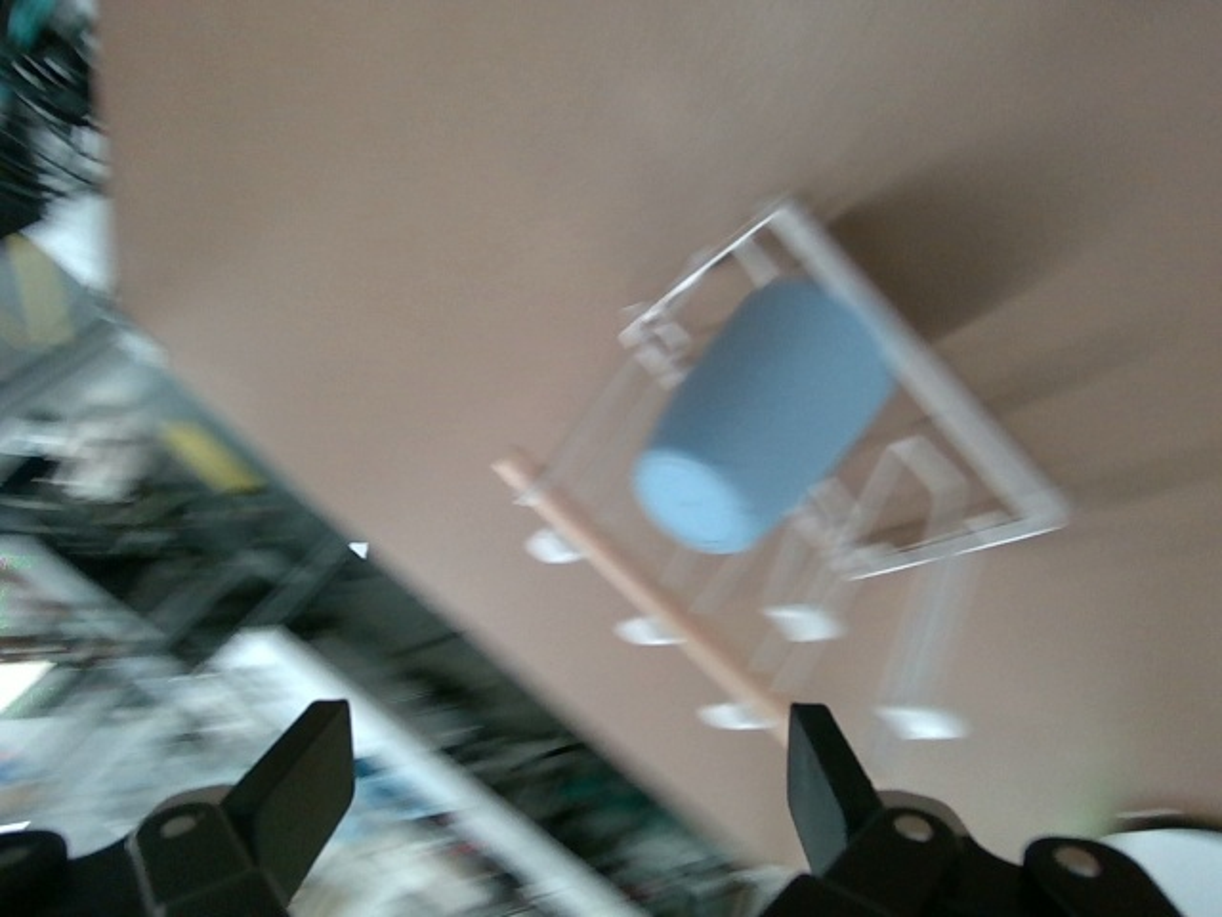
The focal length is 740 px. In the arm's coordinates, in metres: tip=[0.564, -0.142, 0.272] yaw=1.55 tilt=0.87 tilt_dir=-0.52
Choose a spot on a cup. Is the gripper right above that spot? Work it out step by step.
Cup: pixel (764, 413)
Spot straight below the gripper: (893, 207)
Error right in the image ≈ -0.008 m
Error up in the image ≈ -0.020 m
Image right, in the arm's axes = (cos(yaw), sin(yaw)) = (cos(1.55), sin(1.55)) = (0.021, 1.000)
Image up, in the arm's axes = (-sin(yaw), cos(yaw)) = (-1.000, 0.021)
Move = error right * image right + error up * image up = -0.008 * (0.021, 1.000) + (-0.020) * (-1.000, 0.021) = (0.020, -0.008) m
Goal = tip + move = (0.564, -0.142) + (0.020, -0.008) = (0.584, -0.150) m
Length of the move = sqrt(0.020^2 + (-0.008)^2) = 0.022 m
Lined up (within 0.02 m)? 0.022 >= 0.02, so no
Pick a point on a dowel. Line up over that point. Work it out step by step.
Dowel: pixel (640, 591)
Spot straight below the gripper: (893, 207)
Error right in the image ≈ -0.035 m
Error up in the image ≈ -0.100 m
Image right, in the arm's axes = (cos(yaw), sin(yaw)) = (cos(1.55), sin(1.55)) = (0.021, 1.000)
Image up, in the arm's axes = (-sin(yaw), cos(yaw)) = (-1.000, 0.021)
Move = error right * image right + error up * image up = -0.035 * (0.021, 1.000) + (-0.100) * (-1.000, 0.021) = (0.099, -0.037) m
Goal = tip + move = (0.564, -0.142) + (0.099, -0.037) = (0.663, -0.179) m
Length of the move = sqrt(0.099^2 + (-0.037)^2) = 0.106 m
Lined up to begin with (within 0.02 m)? 0.106 >= 0.02, so no
